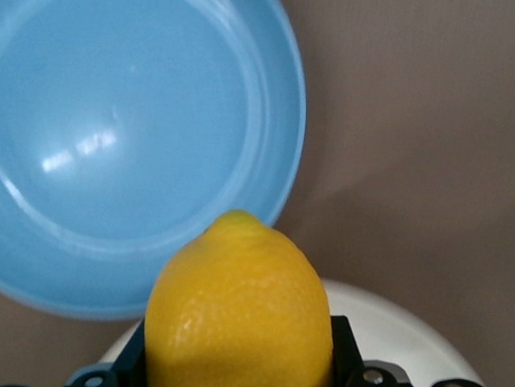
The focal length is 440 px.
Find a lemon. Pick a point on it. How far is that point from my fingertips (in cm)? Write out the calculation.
Where the fingertips would meet: at (245, 334), depth ≈ 16.4 cm
Lemon: at (237, 329), depth ≈ 12.0 cm
Ahead = object depth - fingertip depth = 12.0 - 16.4 = -4.4 cm
Right of the fingertips ≈ 0.1 cm
Down from the fingertips ≈ -1.7 cm
Total distance = √(ahead² + right² + down²) = √((-4.4)² + 0.1² + (-1.7)²) = 4.7 cm
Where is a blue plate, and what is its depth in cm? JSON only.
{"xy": [109, 96], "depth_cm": 22.0}
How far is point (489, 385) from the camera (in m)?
0.237
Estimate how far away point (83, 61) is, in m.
0.218
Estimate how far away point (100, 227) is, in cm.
22.4
